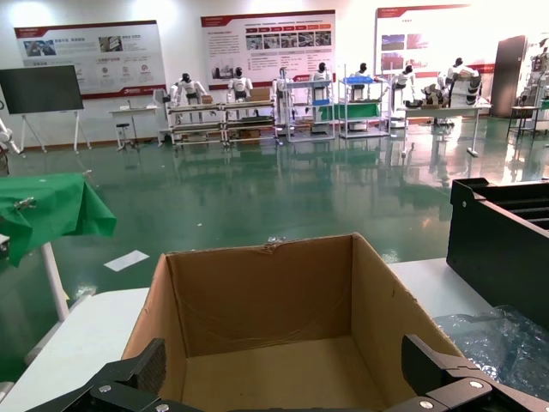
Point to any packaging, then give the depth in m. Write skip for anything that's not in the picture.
(497, 340), 0.43 m

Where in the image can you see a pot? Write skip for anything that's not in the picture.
skip

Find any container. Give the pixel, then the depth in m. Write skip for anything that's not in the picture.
(505, 249), 0.47 m

